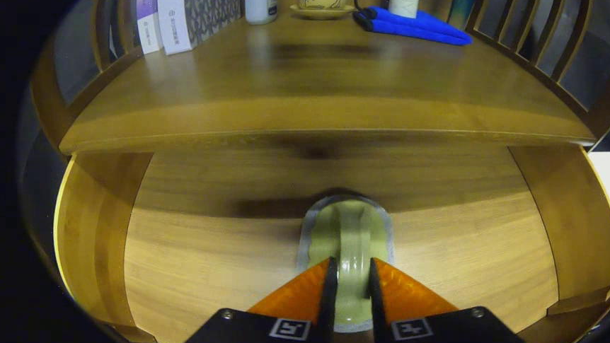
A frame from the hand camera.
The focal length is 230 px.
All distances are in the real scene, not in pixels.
Q: distance between the spot at pixel column 231, row 196 and the spot at pixel column 525, row 201?
~0.332 meters.
please estimate depth for the spot at pixel column 194, row 162
~0.241 meters.
What's nearer the camera in this picture, the spot at pixel column 327, row 178 or the spot at pixel column 161, row 114?
The spot at pixel column 161, row 114.
The spot at pixel column 528, row 259 is how far from the spot at pixel column 327, row 178?
~0.247 meters.
Need the farther of the spot at pixel column 528, row 259 and the spot at pixel column 525, row 201 from the camera.
The spot at pixel column 525, row 201.
